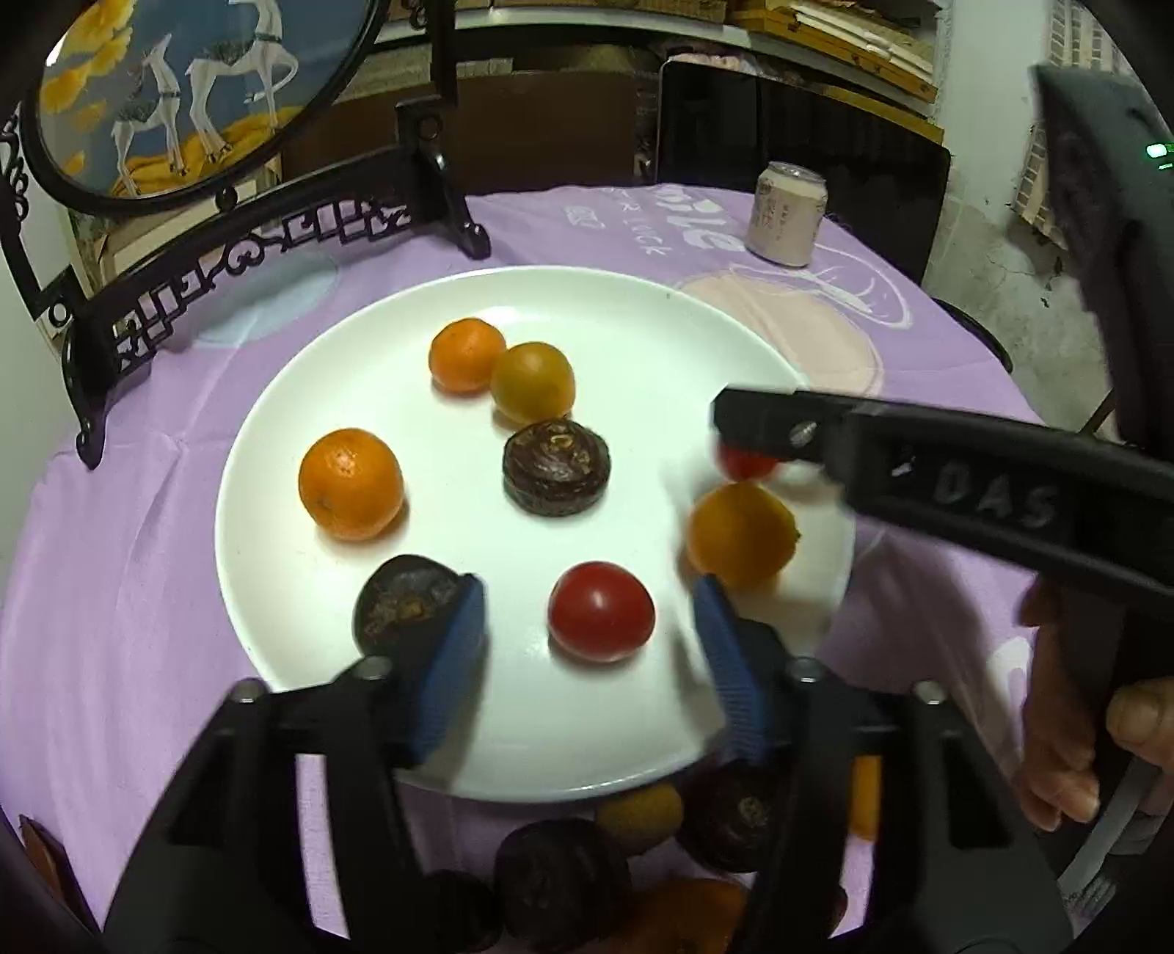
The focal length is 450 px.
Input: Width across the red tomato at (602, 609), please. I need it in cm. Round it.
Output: 3
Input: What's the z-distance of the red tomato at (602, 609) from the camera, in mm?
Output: 120
